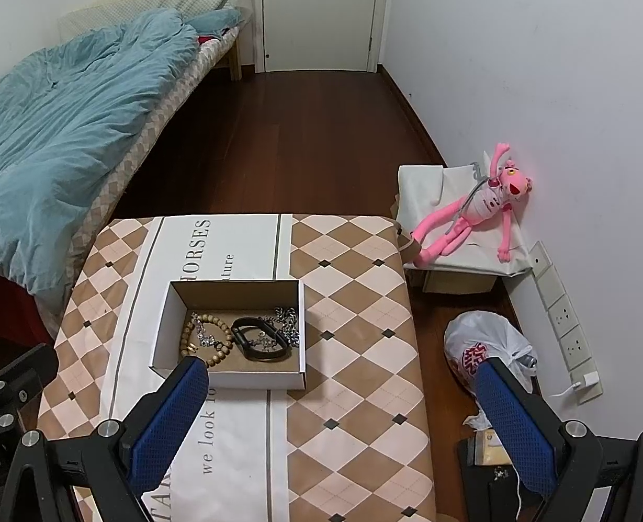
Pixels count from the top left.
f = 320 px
Given point [175, 503] and point [104, 430], return the one farther from the camera.

point [175, 503]

Estimate depth: point [199, 113]. No need to be exact.

about 1733 millimeters

Please determine how far apart point [104, 430] and point [199, 113] are. No need to be exact.

about 2044 millimeters

What's the straight distance from point [262, 432] over to point [581, 296]? No need to be exact.

about 714 millimeters

